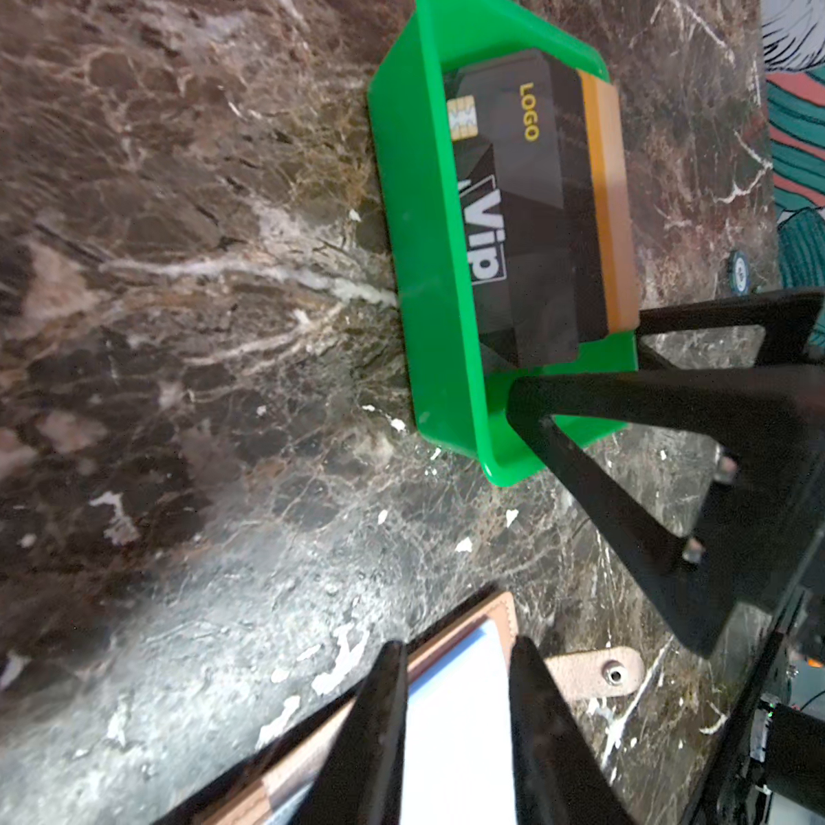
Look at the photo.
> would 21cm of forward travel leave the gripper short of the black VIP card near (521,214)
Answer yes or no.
no
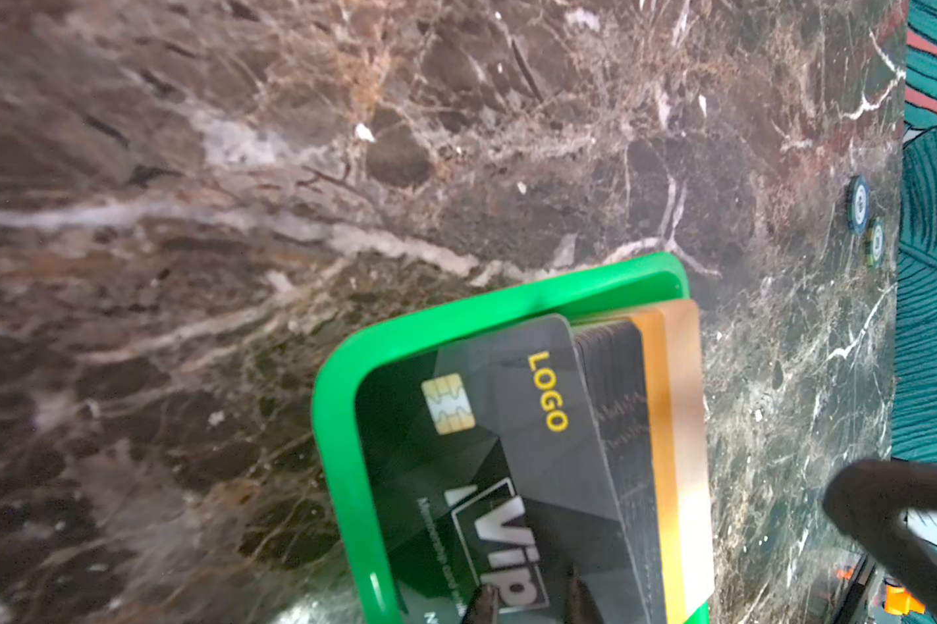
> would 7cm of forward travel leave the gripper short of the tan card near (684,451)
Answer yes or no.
no
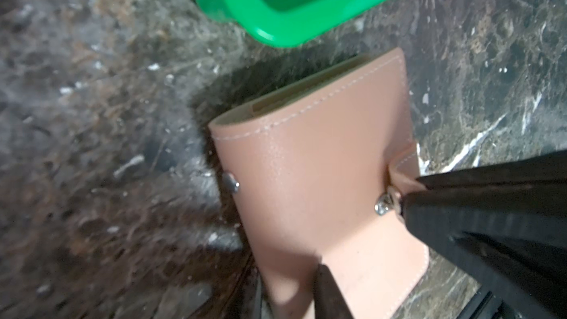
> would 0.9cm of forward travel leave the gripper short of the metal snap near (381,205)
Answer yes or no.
yes
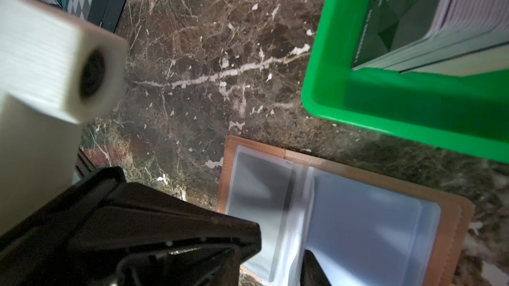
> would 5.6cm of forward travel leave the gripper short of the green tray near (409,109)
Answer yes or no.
no
